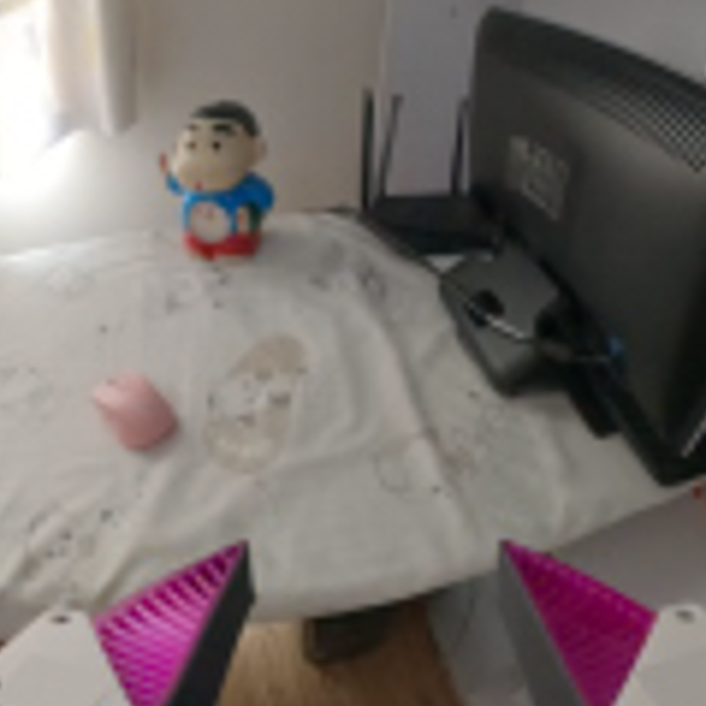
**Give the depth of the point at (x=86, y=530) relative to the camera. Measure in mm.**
409 millimeters

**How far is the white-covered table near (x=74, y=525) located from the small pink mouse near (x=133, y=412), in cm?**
12.8 centimeters

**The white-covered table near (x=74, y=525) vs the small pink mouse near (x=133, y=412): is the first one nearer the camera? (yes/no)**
yes

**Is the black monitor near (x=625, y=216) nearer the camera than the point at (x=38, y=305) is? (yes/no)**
yes

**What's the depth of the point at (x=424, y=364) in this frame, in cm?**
61.3 centimeters

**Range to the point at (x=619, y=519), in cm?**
48.4 centimeters

